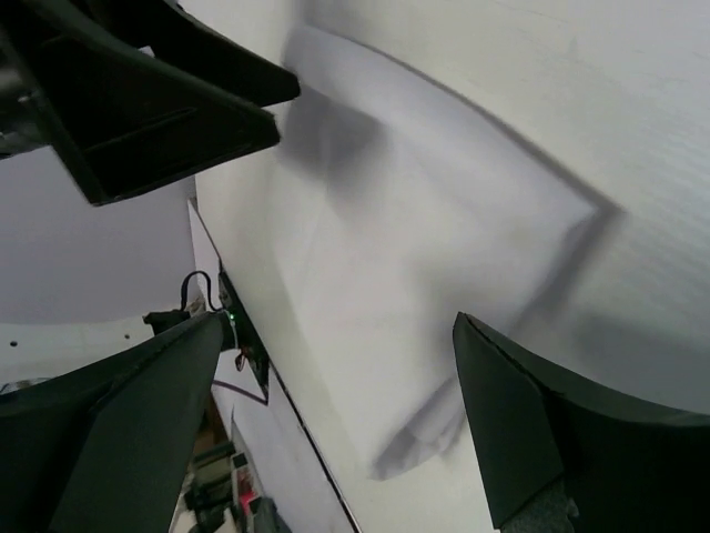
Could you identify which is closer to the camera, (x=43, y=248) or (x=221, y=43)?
(x=221, y=43)

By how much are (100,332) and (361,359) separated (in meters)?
0.370

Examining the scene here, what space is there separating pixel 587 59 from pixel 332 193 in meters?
0.207

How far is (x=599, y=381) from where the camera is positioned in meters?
0.169

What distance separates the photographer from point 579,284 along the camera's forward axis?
0.167 meters

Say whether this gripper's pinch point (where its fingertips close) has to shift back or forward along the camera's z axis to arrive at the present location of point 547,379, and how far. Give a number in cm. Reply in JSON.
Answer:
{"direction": "back", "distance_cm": 6.1}

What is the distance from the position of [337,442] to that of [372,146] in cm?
30.6

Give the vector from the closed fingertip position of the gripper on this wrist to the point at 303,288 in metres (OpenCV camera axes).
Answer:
(-0.044, -0.002, 0.276)

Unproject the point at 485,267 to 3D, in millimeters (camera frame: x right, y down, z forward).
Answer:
(62, -3, 208)

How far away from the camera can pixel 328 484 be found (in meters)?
0.484

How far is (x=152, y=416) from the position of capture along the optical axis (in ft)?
0.324

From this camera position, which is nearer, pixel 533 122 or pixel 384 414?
pixel 533 122

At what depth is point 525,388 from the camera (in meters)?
0.089

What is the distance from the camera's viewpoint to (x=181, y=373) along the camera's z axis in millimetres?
114

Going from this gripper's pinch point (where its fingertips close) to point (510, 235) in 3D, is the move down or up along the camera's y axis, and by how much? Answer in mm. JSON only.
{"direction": "up", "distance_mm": 33}

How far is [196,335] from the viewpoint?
0.126 meters

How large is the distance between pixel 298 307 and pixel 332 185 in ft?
0.535

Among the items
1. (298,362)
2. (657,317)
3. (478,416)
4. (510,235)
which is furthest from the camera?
(298,362)

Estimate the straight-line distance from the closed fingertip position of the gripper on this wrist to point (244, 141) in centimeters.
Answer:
9.5

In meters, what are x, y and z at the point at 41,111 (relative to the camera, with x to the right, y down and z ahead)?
(-0.120, -0.062, 0.164)

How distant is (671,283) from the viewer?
0.454ft

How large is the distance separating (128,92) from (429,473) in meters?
0.283

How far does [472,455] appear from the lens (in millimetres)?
251

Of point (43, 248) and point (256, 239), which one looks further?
point (43, 248)

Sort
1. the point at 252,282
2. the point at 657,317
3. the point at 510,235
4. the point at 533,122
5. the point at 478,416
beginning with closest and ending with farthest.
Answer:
the point at 478,416 < the point at 657,317 < the point at 533,122 < the point at 510,235 < the point at 252,282

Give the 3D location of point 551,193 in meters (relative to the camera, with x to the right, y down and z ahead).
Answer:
(0.077, -0.031, 0.168)

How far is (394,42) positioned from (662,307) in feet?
0.584
